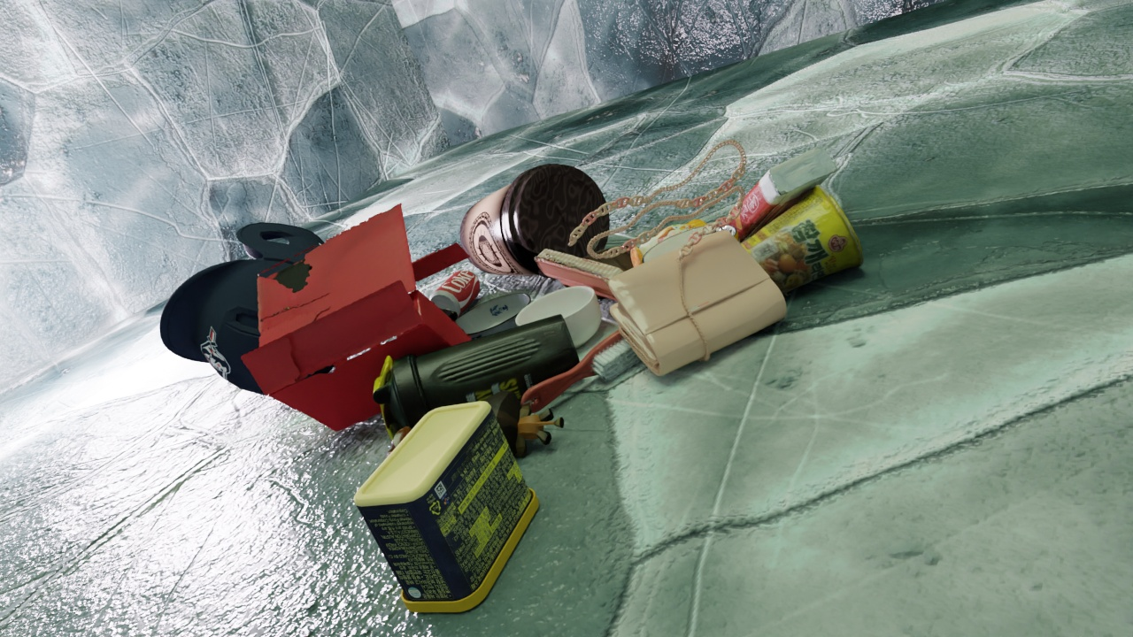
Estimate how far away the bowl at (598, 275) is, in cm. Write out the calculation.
Endpoints: (552, 266), (634, 264)
Actual size: about 11.2 cm
Size in the image = sqrt((634 - 552)^2 + (266 - 264)^2) = 82 px
Focal length: about 810 px
Distance = focal length * actual size / size in the image = 810 * 11.2 / 82 = 110.6 cm
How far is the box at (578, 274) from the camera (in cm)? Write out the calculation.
Endpoints: (535, 260), (632, 266)
Actual size: about 12.3 cm
Size in the image = sqrt((632 - 535)^2 + (266 - 260)^2) = 97 px
Distance = focal length * actual size / size in the image = 810 * 12.3 / 97 = 102.7 cm
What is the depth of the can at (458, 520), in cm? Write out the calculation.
Endpoints: (407, 433), (488, 594)
Actual size: about 14.3 cm
Size in the image = sqrt((488 - 407)^2 + (594 - 433)^2) = 180 px
Distance = focal length * actual size / size in the image = 810 * 14.3 / 180 = 64.3 cm
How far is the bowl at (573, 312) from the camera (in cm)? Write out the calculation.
Endpoints: (515, 318), (601, 318)
Actual size: about 10.6 cm
Size in the image = 601 - 515 = 86 px
Distance = focal length * actual size / size in the image = 810 * 10.6 / 86 = 99.8 cm
